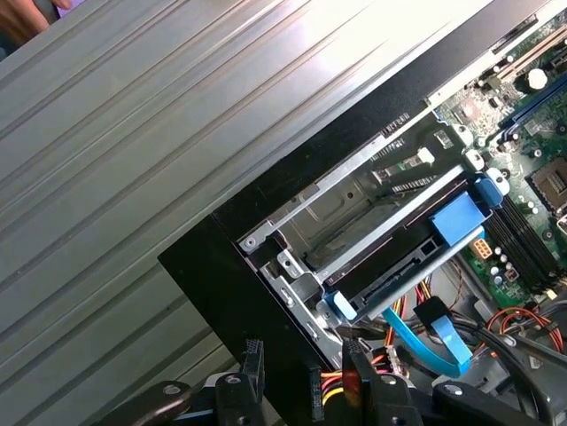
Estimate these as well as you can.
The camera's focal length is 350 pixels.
Depth-wise, the blue latch located at (x=456, y=223) or point (x=19, y=206): which comes first?
=> the blue latch located at (x=456, y=223)
How far away from the viewer does point (x=310, y=311) sit, in cm? Roughly is fine.
=> 20 cm
Which of the two, point (x=194, y=321) or the disk located at (x=399, y=271), is further from the camera?
=> point (x=194, y=321)
At what distance from the camera does point (x=112, y=217) appear, in cm? Roughly is fine.
=> 35 cm
i need the depth for point (x=368, y=239)
I need it in cm. Roughly is fine.
=> 20 cm
